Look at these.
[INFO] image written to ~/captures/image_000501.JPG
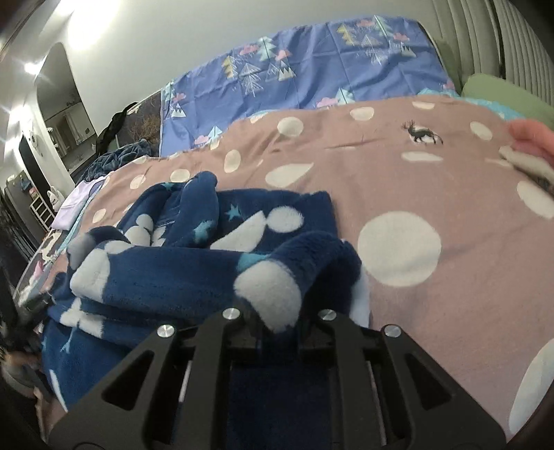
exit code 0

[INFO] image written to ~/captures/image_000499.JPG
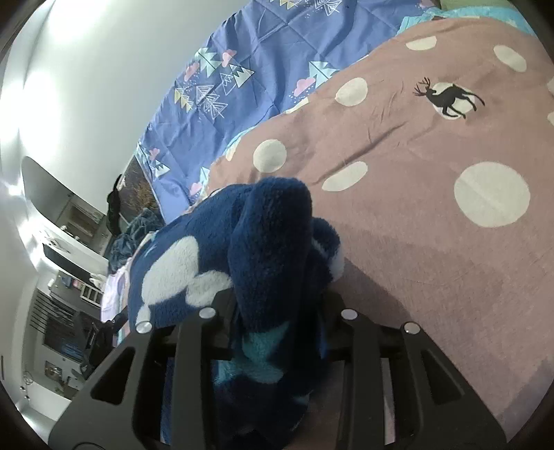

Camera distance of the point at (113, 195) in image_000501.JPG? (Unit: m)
0.617 m
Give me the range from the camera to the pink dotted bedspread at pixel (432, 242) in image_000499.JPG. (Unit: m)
0.109 m
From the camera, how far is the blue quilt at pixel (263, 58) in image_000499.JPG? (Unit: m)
0.591 m
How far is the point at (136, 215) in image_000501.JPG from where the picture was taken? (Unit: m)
0.258 m
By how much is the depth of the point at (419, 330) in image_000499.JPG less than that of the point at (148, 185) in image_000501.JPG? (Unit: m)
0.560 m
